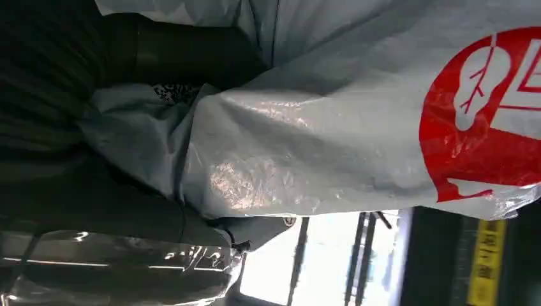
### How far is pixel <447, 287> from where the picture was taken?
about 0.281 m

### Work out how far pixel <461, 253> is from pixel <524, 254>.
about 0.057 m

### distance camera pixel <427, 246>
about 0.288 m

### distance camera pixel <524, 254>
about 0.274 m

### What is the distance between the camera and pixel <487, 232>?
about 0.279 m

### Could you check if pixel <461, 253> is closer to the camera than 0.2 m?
no

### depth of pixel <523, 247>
about 0.274 m

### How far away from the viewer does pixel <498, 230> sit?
about 0.278 m

